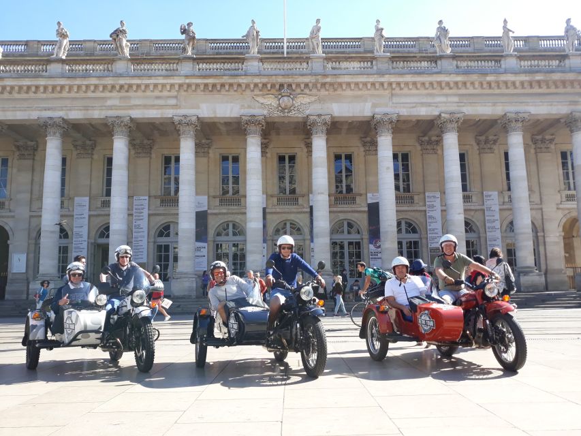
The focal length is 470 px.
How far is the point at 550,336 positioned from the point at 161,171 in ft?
70.1

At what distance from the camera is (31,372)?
22.8ft

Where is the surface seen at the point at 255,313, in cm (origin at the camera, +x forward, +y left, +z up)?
(676, 51, -138)

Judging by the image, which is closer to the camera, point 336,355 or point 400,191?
point 336,355

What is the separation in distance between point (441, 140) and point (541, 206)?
262 inches

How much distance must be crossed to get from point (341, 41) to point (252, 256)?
1305 centimetres

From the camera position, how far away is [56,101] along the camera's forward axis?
2280 centimetres

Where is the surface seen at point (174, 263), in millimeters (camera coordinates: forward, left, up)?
(25750, 6352, -2485)

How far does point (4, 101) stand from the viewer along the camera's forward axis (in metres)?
22.8

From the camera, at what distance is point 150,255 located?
25.6 metres

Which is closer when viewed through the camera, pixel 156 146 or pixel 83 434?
pixel 83 434

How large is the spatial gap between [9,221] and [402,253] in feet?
71.3

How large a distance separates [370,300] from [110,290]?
507 cm

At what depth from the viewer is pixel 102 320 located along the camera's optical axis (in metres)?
6.99

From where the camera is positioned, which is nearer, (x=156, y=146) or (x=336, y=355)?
(x=336, y=355)

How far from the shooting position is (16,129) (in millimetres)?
24453

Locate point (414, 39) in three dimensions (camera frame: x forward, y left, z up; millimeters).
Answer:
(26578, -7019, 10124)

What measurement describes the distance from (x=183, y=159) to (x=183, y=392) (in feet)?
59.4

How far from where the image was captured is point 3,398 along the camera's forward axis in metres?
5.23

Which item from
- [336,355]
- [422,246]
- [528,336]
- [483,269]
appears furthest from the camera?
[422,246]

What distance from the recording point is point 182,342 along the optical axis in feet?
34.4

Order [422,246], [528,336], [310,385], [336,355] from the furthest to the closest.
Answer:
1. [422,246]
2. [528,336]
3. [336,355]
4. [310,385]

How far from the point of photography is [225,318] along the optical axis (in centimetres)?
687
